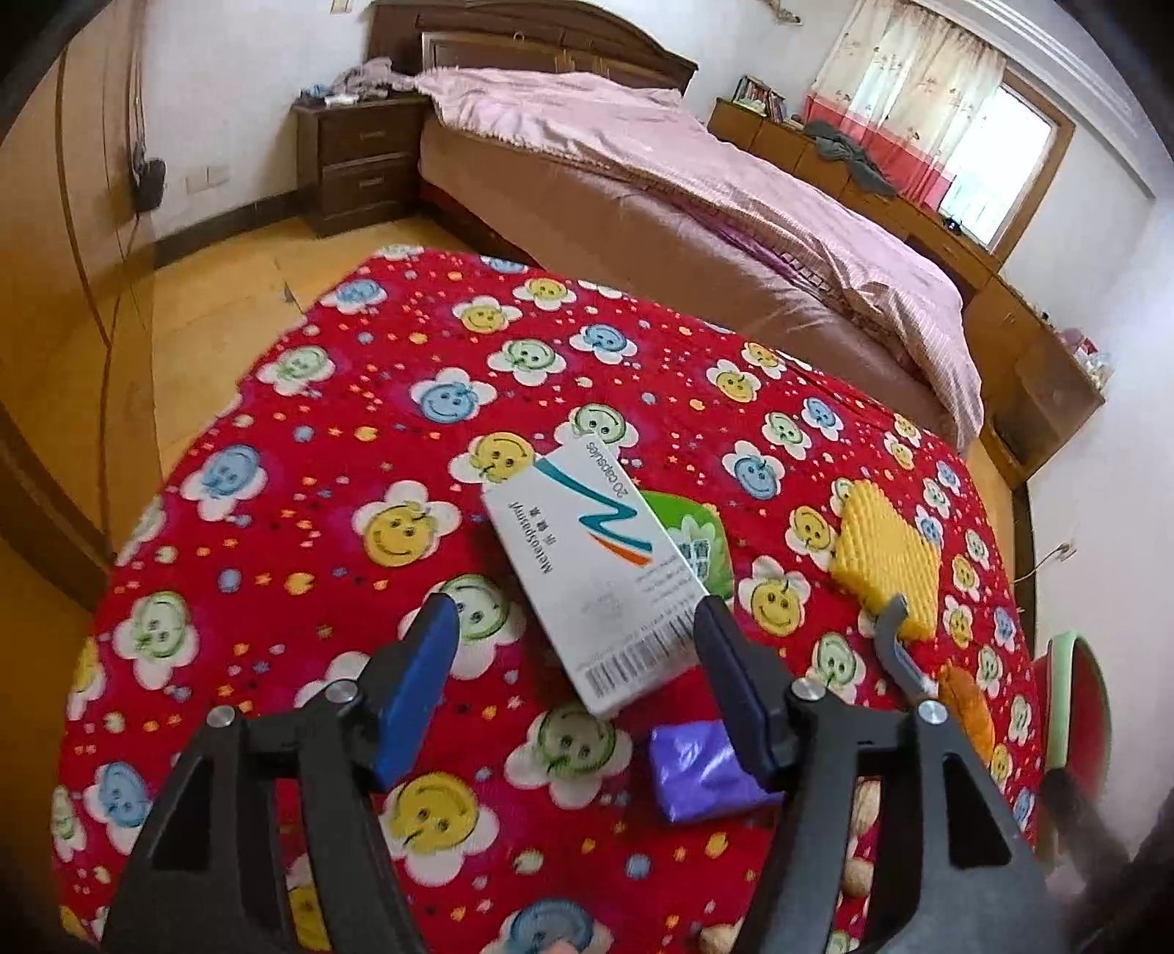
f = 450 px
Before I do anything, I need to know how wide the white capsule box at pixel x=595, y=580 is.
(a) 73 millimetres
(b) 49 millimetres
(b)
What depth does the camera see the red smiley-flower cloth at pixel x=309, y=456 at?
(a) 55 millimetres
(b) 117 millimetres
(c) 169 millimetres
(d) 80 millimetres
(c)
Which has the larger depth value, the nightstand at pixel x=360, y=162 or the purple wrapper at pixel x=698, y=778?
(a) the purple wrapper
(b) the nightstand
(b)
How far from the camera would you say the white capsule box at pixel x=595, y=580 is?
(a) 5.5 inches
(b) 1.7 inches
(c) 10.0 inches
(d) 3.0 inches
(a)
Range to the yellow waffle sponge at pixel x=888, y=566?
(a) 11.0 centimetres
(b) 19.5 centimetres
(b)
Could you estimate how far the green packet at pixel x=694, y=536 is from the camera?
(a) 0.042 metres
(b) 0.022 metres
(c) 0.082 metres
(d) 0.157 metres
(d)
